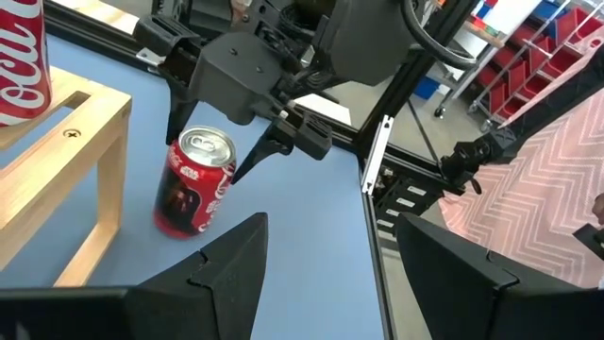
Operator: Could you estimate how far the surface at (11, 200) is from the camera?
A. 0.08 metres
B. 0.14 metres
Robot: B
Operator: how far apart the surface at (377, 110) and the surface at (476, 233)
A. 2.00 metres
B. 1.16 metres
Robot: A
Operator: Quick one: depth of the surface at (476, 233)?
A. 2.18 metres
B. 4.12 metres
C. 1.16 metres
Robot: A
Operator: Which is farther out, the surface at (496, 181) or the surface at (204, 258)?
A. the surface at (496, 181)
B. the surface at (204, 258)
Robot: A
